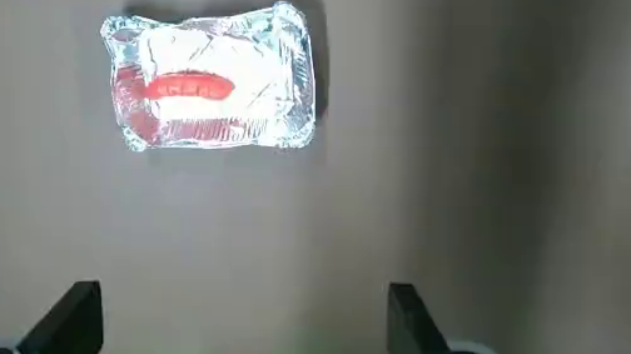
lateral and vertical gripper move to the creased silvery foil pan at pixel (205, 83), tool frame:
Left by 3.0 in, up by 2.2 in.
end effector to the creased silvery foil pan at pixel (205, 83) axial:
16.2 in.
